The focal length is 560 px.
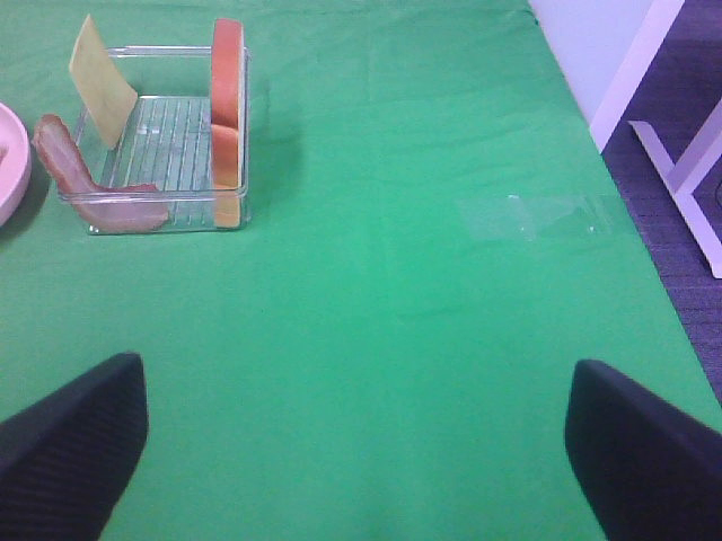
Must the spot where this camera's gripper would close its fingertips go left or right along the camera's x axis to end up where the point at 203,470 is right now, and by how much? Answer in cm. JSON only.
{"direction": "left", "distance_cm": 9.2}

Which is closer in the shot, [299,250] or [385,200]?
[299,250]

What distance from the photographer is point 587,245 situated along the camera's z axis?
0.457 m

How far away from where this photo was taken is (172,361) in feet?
1.230

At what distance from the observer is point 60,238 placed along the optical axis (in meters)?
0.433

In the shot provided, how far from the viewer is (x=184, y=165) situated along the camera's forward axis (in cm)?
48.7

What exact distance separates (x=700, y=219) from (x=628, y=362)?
1269 mm

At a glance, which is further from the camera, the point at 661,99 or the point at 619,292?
the point at 661,99

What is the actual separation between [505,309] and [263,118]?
0.288 metres

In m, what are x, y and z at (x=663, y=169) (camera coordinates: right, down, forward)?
(0.830, -0.222, 1.563)

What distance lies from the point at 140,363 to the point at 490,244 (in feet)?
1.215

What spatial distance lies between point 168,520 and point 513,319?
256 millimetres

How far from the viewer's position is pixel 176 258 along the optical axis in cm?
42.7

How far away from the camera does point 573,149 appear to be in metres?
0.531

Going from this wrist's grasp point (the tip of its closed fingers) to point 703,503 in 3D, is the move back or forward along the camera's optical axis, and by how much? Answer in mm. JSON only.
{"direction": "back", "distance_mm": 40}

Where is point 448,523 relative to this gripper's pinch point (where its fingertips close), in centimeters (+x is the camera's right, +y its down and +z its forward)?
(4.9, 12.3, 20.0)

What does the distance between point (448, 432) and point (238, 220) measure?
21.6 cm

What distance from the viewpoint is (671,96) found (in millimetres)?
1823

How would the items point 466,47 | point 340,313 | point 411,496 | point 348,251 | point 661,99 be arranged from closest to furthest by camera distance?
point 411,496
point 340,313
point 348,251
point 466,47
point 661,99

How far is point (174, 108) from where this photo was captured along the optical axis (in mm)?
534

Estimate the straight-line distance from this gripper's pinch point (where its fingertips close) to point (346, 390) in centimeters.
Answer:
25.4

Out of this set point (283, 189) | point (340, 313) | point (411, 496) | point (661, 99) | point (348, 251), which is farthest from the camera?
point (661, 99)

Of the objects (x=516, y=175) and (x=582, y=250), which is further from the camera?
(x=516, y=175)

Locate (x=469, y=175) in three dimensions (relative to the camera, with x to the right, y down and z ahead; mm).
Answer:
(97, -67, 502)

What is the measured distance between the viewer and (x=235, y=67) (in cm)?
36.9

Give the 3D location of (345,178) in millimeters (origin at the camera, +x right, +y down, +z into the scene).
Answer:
(-13, -63, 492)

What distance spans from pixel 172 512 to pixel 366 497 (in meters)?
0.109
